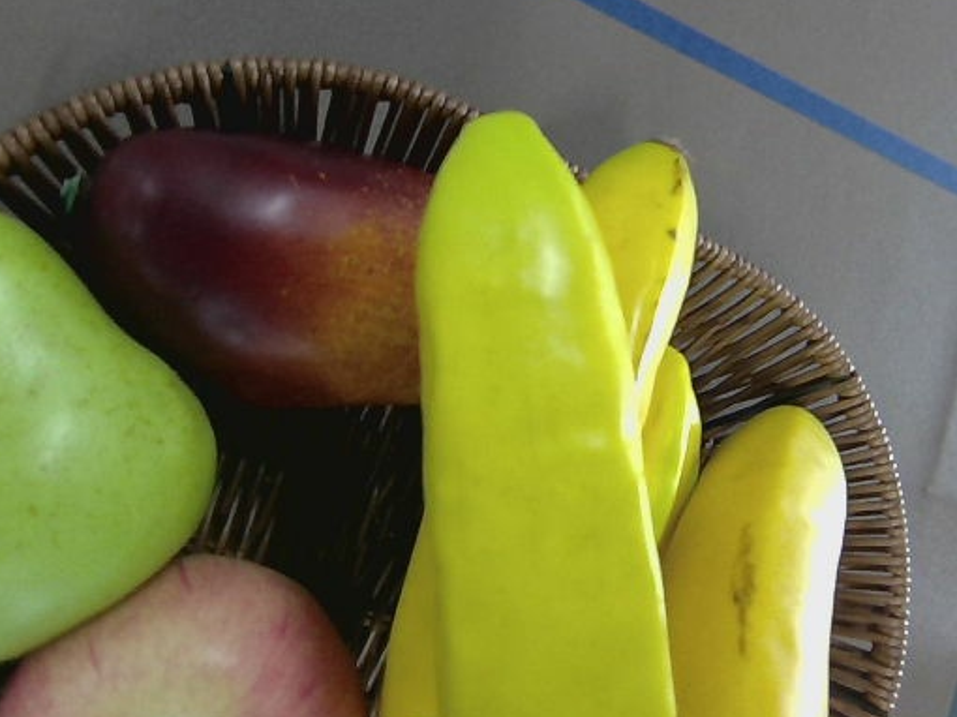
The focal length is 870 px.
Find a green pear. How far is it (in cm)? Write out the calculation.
Position in the image: (49, 455)
Edge pixels: (47, 244), (47, 639)
Apparent span = 639 − 244 = 395 px
Actual span ≈ 8.5 cm
Distance = focal length × actual span / apparent span = 870 × 8.5 / 395 = 18.7 cm
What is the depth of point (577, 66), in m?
0.300
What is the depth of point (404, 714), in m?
0.164
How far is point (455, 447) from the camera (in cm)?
12.9
